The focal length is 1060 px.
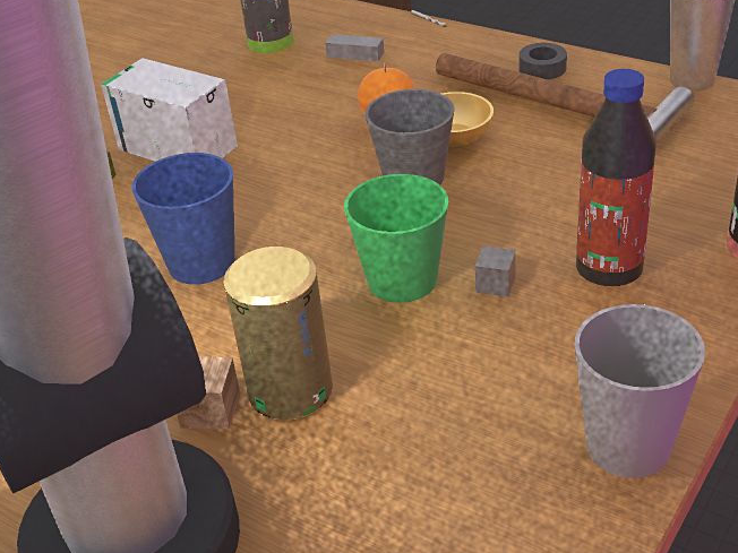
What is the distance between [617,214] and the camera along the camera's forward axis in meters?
0.85

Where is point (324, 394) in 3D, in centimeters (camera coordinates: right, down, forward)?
(-3.4, 8.9, 80.5)

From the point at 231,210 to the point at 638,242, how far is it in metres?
0.35

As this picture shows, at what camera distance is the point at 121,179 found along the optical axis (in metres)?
1.09

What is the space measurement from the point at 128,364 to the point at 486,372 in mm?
336

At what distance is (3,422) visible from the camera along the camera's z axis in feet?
1.81

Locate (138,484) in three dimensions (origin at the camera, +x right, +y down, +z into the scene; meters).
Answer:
(-0.139, 0.125, 0.639)

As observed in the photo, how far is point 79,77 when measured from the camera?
0.44m

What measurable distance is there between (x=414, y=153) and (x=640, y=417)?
39.3 centimetres

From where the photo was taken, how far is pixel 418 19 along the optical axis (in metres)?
1.33

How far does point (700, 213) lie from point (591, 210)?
16.3 centimetres

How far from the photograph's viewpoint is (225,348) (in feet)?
2.87

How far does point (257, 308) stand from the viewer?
73.2cm

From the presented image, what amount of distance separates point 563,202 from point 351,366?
287 millimetres

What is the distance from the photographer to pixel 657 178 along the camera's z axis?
1018 millimetres

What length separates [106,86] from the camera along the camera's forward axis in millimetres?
1086

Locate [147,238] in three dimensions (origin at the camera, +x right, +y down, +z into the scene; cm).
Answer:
(-20.9, -3.6, 100.8)
